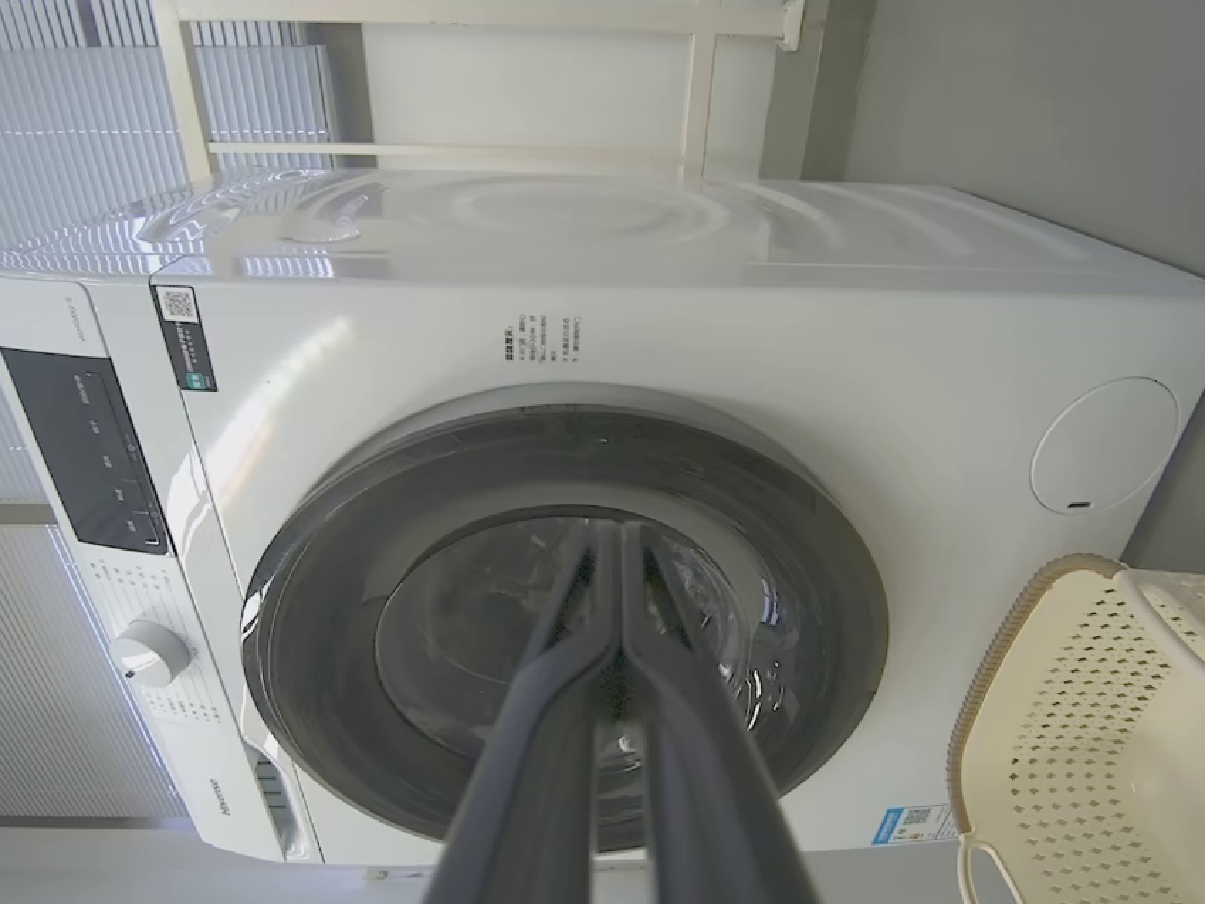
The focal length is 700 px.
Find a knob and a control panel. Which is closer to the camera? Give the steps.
Knob: pixel (148, 652), depth ≈ 51.0 cm
Control panel: pixel (81, 450), depth ≈ 44.5 cm
Compare the depths: 44.5 < 51.0
Answer: control panel
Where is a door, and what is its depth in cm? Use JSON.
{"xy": [329, 601], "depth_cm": 46.1}
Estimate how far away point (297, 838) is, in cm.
63.4
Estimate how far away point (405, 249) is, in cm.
45.2
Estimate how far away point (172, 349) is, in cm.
40.9
